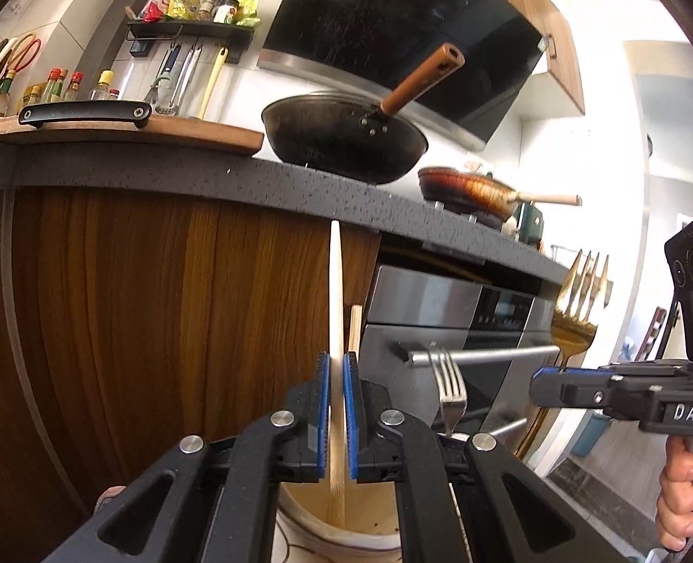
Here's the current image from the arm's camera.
Q1. Where along the depth axis is the cutting board @ (149, 136), counting from the camera (inches)?
A1. 7.0 inches

Q2. How far does the cutting board @ (149, 136) sit from the frying pan @ (470, 190) (inches)?
A2. 27.4 inches

Q3. Under 10 inches from the camera, the pale wooden chopstick @ (336, 289)? Reply YES or NO.
A3. YES

Q4. So how far away from us is the black wok @ (343, 138) in this picture (inches)?
A4. 18.2 inches

Q5. Depth reading at the spot at (184, 341) (inches)?
A5. 11.1 inches

Q6. Which has more distance from the camera: the spot at (286, 232) or the spot at (295, 49)?
A6. The spot at (295, 49)

